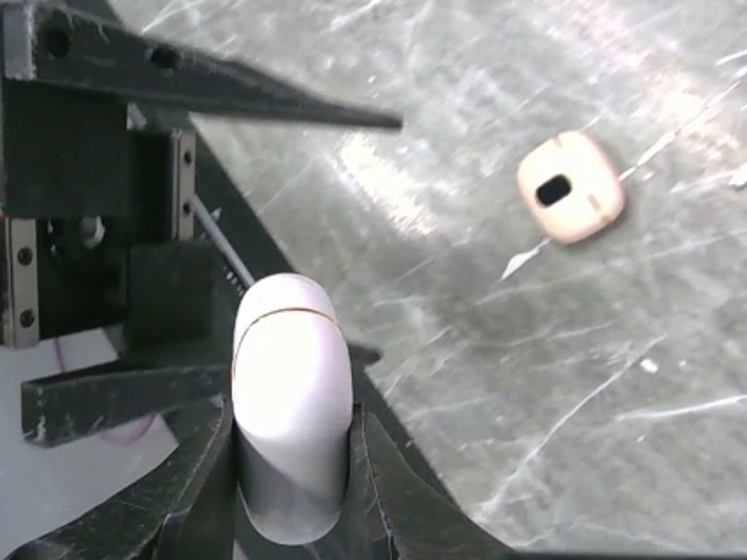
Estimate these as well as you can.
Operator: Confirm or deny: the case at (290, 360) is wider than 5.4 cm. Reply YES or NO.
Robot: NO.
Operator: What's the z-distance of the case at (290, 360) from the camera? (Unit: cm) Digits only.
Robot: 12.5
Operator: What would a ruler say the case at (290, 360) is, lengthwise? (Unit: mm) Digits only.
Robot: 55
